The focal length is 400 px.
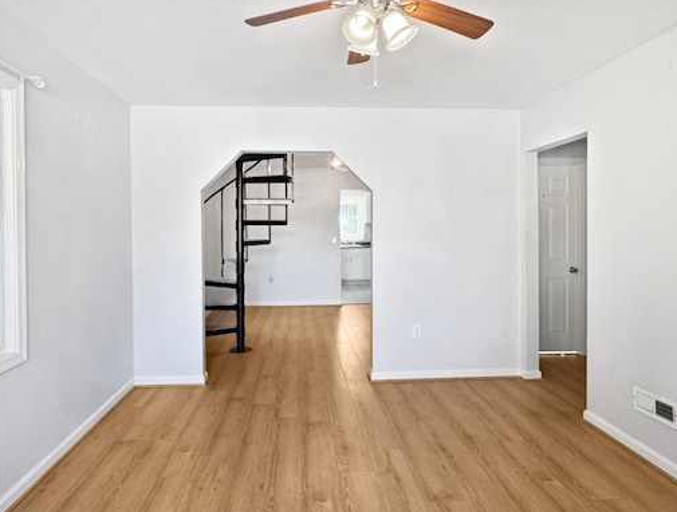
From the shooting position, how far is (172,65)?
2.43 meters

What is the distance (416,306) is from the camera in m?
3.60

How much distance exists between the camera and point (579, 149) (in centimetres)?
398

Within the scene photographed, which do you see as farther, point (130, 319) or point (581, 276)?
point (581, 276)

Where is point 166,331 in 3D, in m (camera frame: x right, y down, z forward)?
(-1.49, 0.65, 3.43)

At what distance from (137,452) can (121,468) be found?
0.17 metres

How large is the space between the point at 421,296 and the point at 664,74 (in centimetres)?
223

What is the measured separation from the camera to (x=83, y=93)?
8.28 ft

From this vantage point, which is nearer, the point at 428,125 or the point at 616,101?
the point at 616,101

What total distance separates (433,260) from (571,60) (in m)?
1.80

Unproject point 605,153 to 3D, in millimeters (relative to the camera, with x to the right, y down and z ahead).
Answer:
(1737, -676, 2609)

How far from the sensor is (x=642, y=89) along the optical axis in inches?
90.8

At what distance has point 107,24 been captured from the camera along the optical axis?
1.93m

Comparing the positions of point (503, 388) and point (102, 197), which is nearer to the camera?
point (102, 197)

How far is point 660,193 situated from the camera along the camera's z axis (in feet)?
7.37

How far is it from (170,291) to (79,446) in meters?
1.29

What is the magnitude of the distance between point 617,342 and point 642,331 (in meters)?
0.22

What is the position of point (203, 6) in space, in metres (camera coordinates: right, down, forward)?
(-0.63, -1.17, 1.77)

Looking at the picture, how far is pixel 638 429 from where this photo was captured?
2458 mm

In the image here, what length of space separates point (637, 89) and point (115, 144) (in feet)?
11.7

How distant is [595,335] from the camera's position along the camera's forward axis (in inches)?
110

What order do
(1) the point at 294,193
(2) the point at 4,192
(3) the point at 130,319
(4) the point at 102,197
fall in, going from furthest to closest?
(1) the point at 294,193, (3) the point at 130,319, (4) the point at 102,197, (2) the point at 4,192

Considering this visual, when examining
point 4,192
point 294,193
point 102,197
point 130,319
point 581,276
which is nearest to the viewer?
point 4,192
